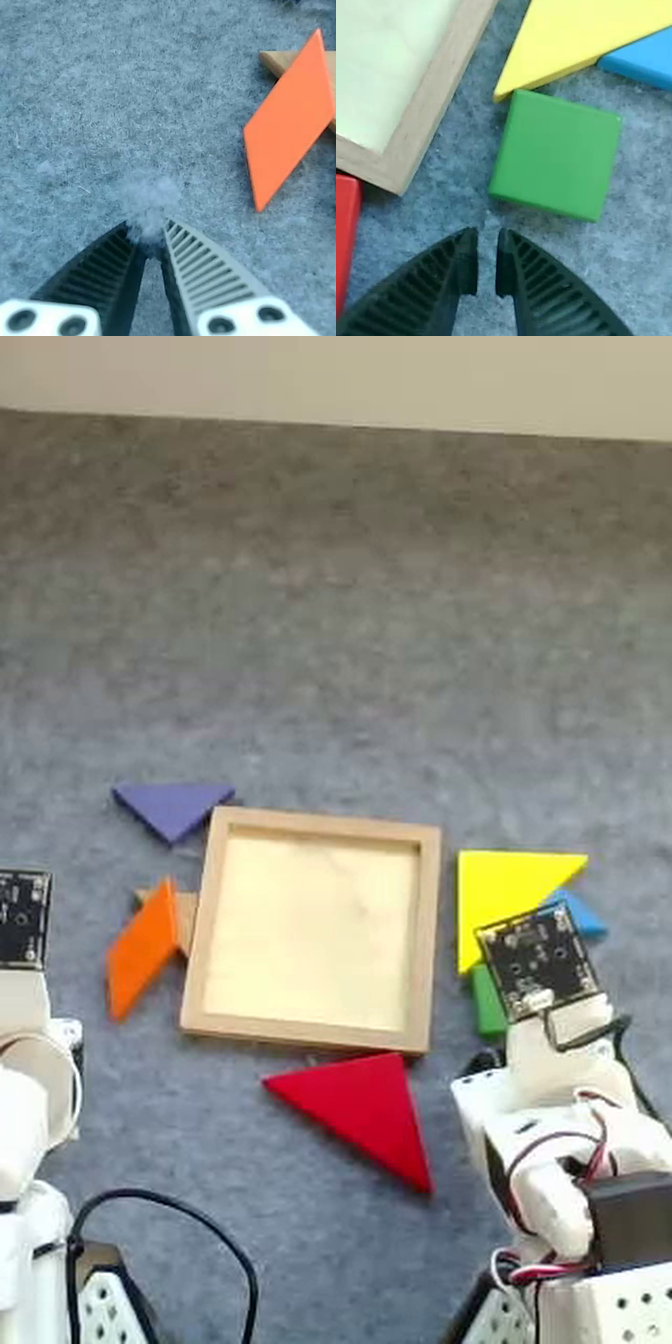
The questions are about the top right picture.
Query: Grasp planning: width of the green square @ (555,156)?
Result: 0.035 metres
